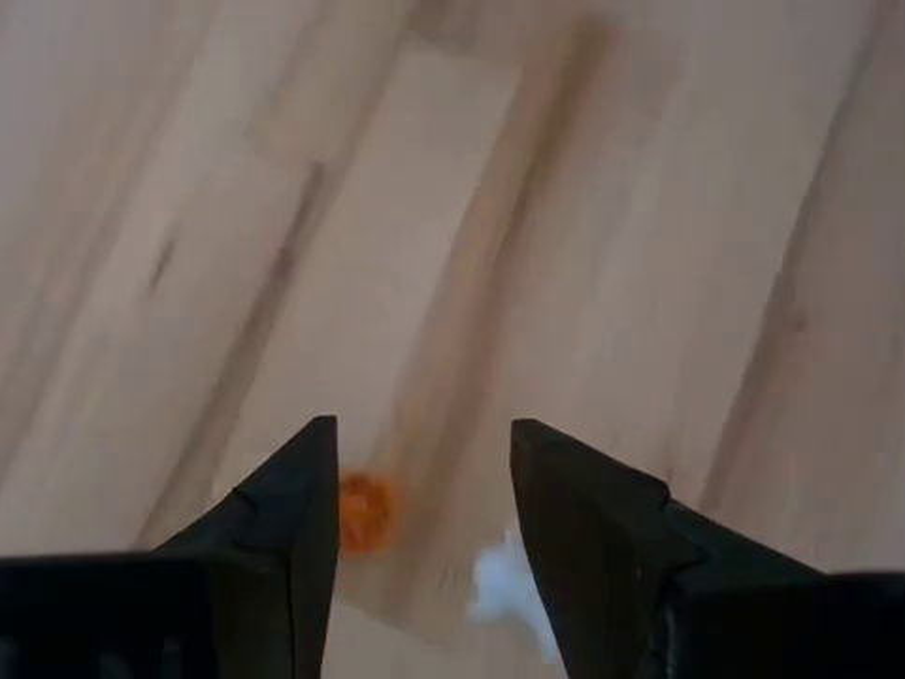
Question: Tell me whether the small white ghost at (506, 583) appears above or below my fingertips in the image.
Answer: below

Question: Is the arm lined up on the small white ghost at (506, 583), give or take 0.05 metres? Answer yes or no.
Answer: no

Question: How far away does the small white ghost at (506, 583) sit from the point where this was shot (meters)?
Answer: ~0.178 metres

